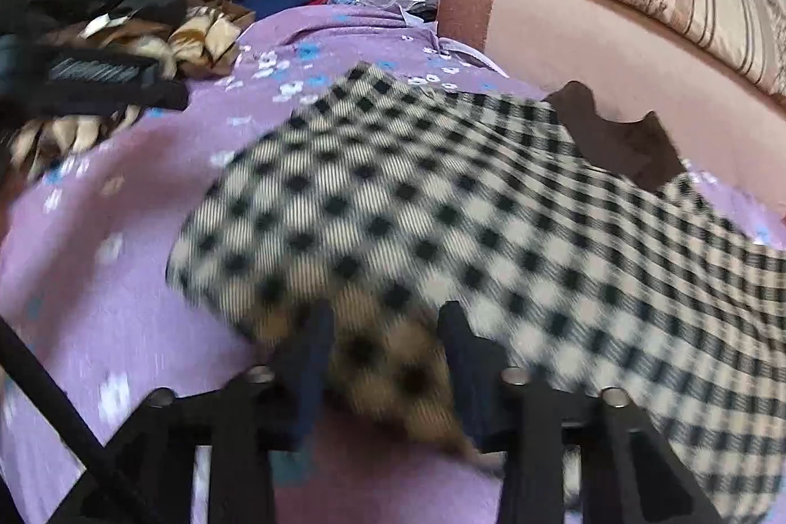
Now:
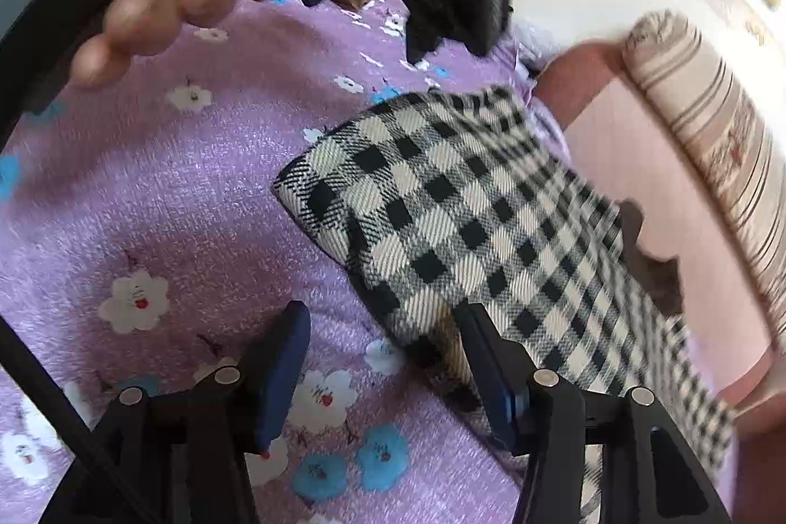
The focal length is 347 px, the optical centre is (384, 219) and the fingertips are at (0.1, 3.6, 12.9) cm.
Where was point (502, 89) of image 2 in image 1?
[357, 69]
